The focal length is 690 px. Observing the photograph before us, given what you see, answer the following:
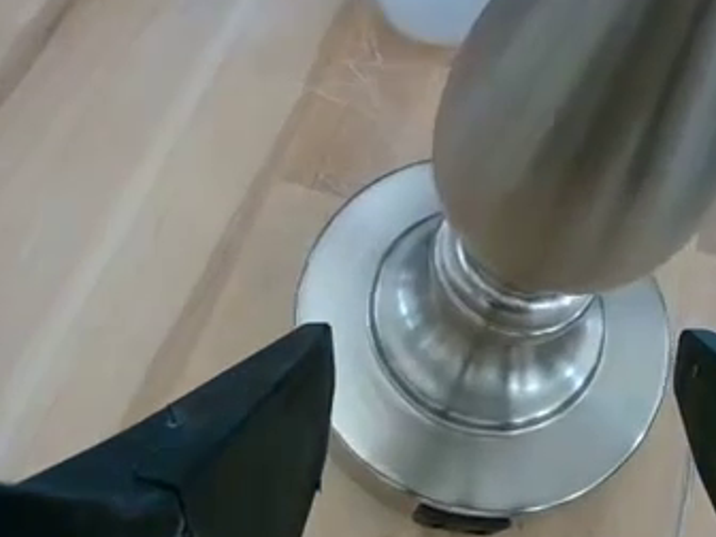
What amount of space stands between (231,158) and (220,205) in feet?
0.072

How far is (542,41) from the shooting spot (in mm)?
106

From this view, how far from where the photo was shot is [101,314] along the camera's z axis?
261mm

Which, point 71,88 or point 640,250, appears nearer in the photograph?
point 640,250

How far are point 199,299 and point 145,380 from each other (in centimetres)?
3.4

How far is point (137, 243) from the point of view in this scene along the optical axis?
0.272 meters

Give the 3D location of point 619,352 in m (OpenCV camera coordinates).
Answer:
(0.091, 0.029, 0.234)

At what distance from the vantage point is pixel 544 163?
0.117 meters

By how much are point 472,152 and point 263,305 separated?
0.493 feet

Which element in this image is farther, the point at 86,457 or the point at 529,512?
the point at 529,512

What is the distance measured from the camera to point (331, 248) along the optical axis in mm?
241

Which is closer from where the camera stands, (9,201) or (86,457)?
(86,457)

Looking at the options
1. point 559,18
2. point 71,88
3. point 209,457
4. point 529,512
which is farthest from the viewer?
point 71,88

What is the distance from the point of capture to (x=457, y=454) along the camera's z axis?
20.6cm

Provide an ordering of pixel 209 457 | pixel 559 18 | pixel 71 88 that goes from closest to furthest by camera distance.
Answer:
pixel 209 457 < pixel 559 18 < pixel 71 88

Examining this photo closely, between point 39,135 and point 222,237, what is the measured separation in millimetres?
89

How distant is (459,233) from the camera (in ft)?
0.481

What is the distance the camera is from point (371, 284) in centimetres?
22.9

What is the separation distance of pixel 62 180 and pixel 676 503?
0.855 feet

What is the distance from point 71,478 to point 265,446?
0.022m

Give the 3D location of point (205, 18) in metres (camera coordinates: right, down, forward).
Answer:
(-0.069, -0.114, 0.317)

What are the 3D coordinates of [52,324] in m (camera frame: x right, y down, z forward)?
(-0.109, 0.020, 0.259)

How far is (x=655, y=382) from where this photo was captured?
0.233m
